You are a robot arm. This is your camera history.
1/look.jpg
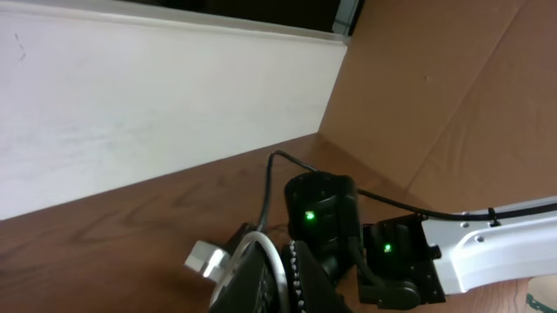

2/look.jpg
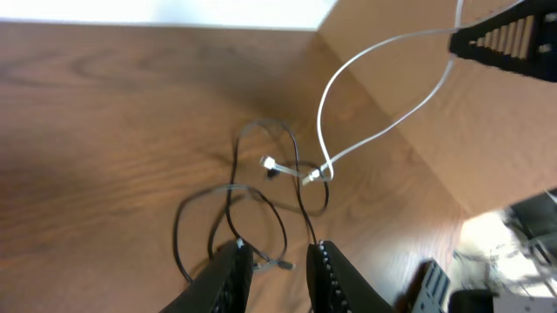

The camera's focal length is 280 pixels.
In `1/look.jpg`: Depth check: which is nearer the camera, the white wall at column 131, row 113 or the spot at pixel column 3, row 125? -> spot at pixel column 3, row 125
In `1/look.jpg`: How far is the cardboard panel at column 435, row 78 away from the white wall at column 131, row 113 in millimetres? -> 825
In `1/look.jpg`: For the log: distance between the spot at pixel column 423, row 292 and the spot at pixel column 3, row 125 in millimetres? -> 606
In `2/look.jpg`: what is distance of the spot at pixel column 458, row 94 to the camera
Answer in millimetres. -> 798
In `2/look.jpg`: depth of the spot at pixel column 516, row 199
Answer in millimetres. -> 787
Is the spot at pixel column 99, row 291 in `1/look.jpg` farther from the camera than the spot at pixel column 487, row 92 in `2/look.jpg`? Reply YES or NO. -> NO
